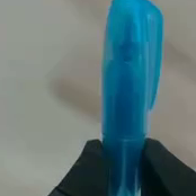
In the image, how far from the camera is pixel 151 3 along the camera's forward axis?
16.8 cm

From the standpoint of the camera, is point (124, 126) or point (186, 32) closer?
point (124, 126)

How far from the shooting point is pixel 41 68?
0.598 feet

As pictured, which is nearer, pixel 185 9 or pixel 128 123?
pixel 128 123

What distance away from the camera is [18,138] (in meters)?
0.19

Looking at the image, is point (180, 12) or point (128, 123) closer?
point (128, 123)

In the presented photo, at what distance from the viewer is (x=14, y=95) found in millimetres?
187

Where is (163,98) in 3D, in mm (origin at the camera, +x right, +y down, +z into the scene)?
(31, 0, 174)

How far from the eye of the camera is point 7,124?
0.19 m

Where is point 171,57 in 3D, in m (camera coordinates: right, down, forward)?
(0.034, -0.019, 0.171)

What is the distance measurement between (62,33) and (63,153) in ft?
0.20

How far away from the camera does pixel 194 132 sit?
0.17 meters

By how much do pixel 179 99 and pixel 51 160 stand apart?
0.07m

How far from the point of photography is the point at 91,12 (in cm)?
17.3

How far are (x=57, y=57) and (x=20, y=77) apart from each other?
0.072 feet

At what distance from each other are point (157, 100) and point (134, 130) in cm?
7.4

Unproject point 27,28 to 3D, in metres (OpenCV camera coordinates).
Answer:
(-0.035, -0.034, 0.180)

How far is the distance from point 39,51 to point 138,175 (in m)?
0.10

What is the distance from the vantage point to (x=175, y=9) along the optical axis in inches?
6.56

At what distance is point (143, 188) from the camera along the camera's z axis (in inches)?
4.07

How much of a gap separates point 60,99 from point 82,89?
0.042ft
